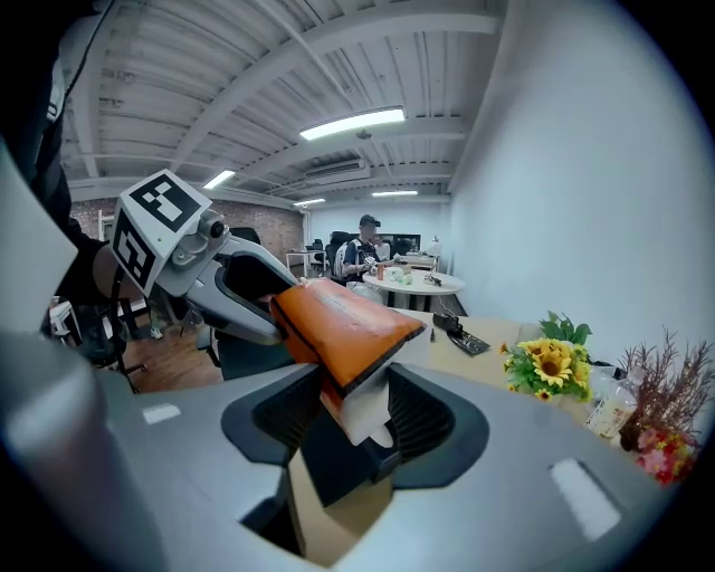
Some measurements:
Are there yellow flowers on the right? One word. Yes
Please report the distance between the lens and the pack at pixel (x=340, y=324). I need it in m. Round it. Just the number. 0.1
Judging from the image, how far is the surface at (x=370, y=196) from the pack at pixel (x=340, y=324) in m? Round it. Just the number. 5.4
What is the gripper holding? An orange and white packet
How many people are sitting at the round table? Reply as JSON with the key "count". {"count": 1}
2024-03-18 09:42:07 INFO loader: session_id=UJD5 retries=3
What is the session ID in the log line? The session ID is UJD5.
